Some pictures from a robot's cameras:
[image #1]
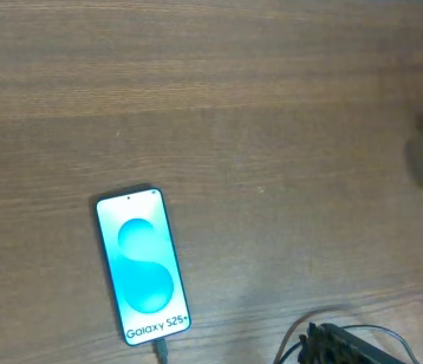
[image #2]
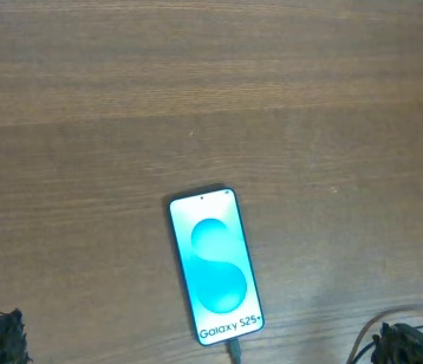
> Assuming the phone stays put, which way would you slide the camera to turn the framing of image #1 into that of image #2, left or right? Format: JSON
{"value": "left"}
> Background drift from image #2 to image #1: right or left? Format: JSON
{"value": "left"}
